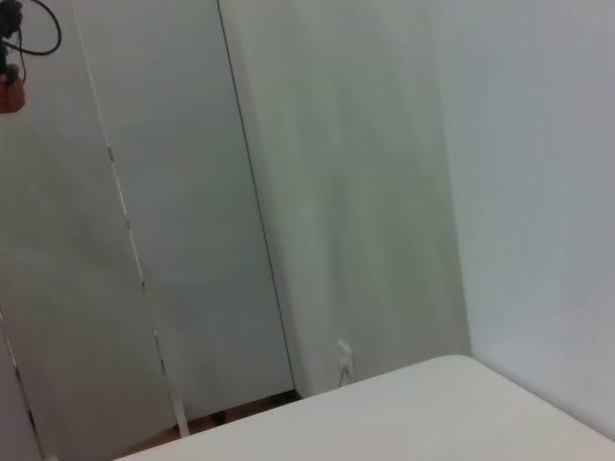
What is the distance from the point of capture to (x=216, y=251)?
71.14 inches

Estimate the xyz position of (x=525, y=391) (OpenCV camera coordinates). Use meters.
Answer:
(0.209, 0.155, 0.671)

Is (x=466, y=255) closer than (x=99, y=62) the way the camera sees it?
Yes

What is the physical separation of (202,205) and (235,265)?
0.177m

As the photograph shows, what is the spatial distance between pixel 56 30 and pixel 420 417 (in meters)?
1.380

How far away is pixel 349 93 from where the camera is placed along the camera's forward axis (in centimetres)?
110.4

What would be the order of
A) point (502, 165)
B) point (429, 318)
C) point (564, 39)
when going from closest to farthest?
1. point (564, 39)
2. point (502, 165)
3. point (429, 318)

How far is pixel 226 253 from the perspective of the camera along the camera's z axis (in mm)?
1811

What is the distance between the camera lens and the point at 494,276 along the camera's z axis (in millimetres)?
693

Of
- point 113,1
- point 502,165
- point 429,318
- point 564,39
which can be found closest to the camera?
point 564,39

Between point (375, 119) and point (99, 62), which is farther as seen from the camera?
point (99, 62)

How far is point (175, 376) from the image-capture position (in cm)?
186.3

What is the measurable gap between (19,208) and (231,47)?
25.20 inches

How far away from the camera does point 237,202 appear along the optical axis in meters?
1.788

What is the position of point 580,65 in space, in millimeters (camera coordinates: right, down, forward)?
(201, -122, 510)

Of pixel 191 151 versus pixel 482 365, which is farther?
pixel 191 151

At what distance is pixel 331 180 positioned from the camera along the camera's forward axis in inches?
50.18

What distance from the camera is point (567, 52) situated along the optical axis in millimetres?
523

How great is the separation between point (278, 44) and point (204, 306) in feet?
2.477

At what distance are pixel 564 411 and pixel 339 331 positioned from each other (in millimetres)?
822

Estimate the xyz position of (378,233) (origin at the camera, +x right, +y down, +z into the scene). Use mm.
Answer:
(115, 6, 1131)

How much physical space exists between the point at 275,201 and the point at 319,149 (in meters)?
0.377

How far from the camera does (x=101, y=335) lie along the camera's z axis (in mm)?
1817
